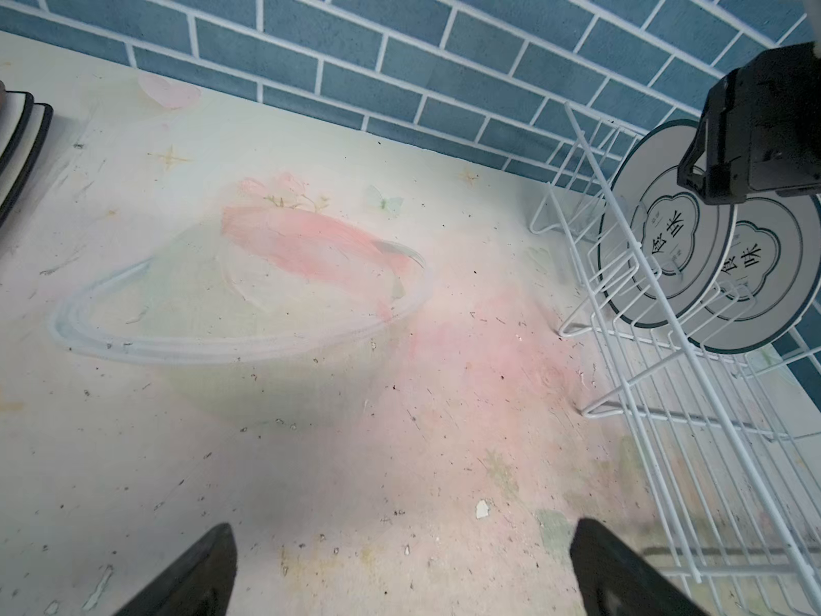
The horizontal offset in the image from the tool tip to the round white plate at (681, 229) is 0.27 metres right.
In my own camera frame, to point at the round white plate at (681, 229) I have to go up.
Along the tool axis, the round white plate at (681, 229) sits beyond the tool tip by 0.27 metres.
